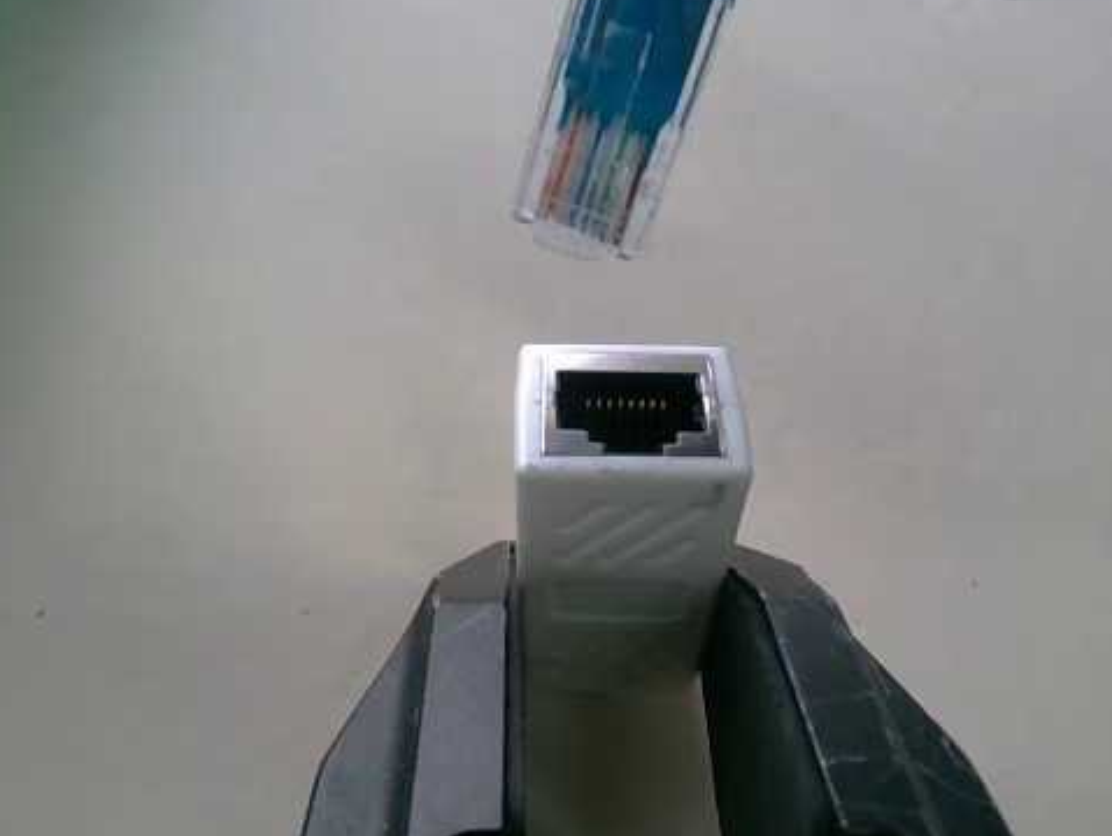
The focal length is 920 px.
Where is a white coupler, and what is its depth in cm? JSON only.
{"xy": [629, 511], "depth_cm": 8.2}
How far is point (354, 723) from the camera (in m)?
0.07
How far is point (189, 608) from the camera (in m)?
0.11
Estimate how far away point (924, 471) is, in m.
0.14
